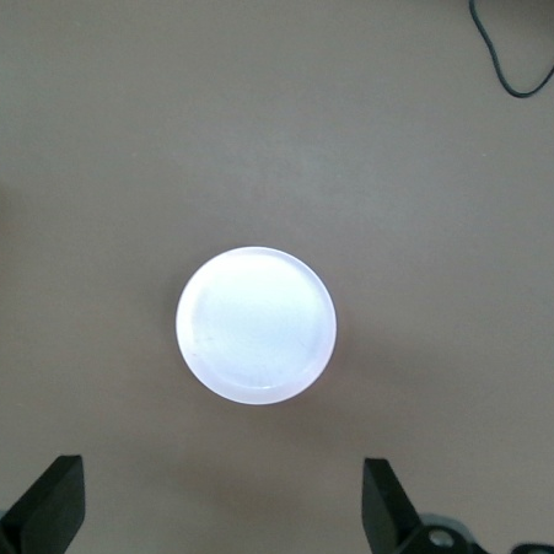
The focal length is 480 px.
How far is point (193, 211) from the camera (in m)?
0.560
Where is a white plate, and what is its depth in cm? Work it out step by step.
Pixel: (254, 326)
Opposite edges: (176, 325), (335, 325)
Size in the image = 335 - 176 = 159 px
Real size ≈ 18.6 cm
Distance = focal length * real size / size in the image = 480 * 18.6 / 159 = 56.2 cm
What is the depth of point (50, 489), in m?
0.126
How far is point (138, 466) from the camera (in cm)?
60.2
